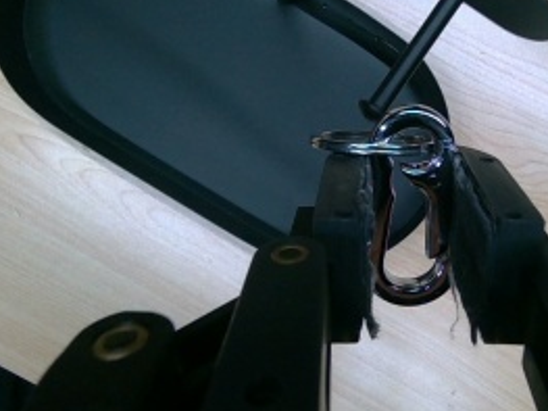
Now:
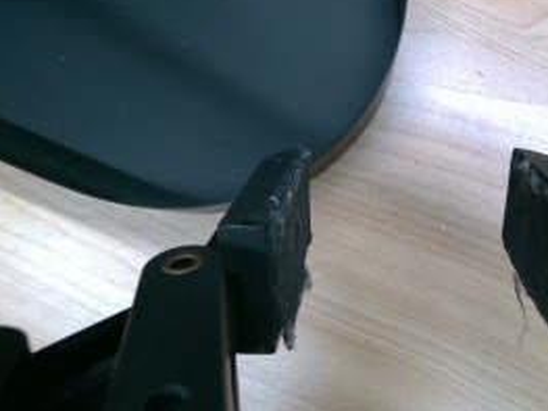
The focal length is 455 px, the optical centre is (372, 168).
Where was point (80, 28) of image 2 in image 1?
[250, 133]
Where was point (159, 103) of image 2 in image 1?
[294, 186]
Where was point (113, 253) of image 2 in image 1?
hidden
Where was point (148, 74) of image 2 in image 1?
[289, 168]
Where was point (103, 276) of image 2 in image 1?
hidden
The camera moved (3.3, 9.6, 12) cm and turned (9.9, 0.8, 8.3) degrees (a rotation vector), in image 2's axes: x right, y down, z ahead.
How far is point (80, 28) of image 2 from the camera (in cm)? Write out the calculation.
In image 1: (250, 133)
Lens distortion: small
Corrected for the turn = (250, 133) rotated by (-9.9, -0.8, -8.3) degrees = (244, 230)
Shift in y = 230 - 28 = 202 px
Pixels from centre = 230 - 168 = 62 px
Depth = (focal length · move down - pixels from centre · move ahead) / shift = (455 · 9.6 - 62 · 12) / 202 = (4368 - 744) / 202 = 3624 / 202 = 17.9 cm
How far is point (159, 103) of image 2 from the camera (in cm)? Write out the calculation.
In image 1: (294, 186)
Lens distortion: small
Corrected for the turn = (294, 186) rotated by (-9.9, -0.8, -8.3) degrees = (295, 278)
Shift in y = 278 - 103 = 175 px
Pixels from centre = 278 - 168 = 110 px
Depth = (focal length · move down - pixels from centre · move ahead) / shift = (455 · 9.6 - 110 · 12) / 175 = (4368 - 1320) / 175 = 3048 / 175 = 17.4 cm
